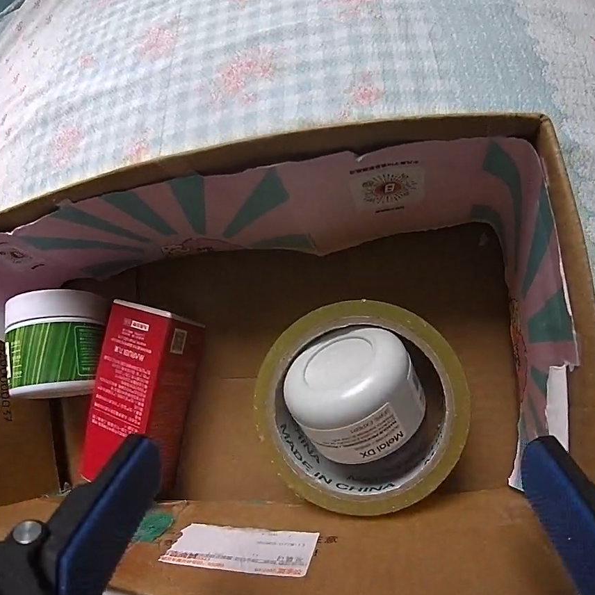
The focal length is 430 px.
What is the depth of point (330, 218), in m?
0.19
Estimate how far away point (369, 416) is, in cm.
16.1
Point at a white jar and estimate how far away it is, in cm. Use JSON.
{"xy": [355, 397], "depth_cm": 16.1}
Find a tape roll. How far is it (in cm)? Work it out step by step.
Pixel: (393, 482)
Opposite edges: (316, 310), (411, 504)
Span in pixels = √((411 - 316)² + (504 - 310)²) = 216 px
Physical span ≈ 9.5 cm
Distance from the camera = focal length · physical span / span in pixels = 430 · 9.5 / 216 = 18.9 cm
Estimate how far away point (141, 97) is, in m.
0.27
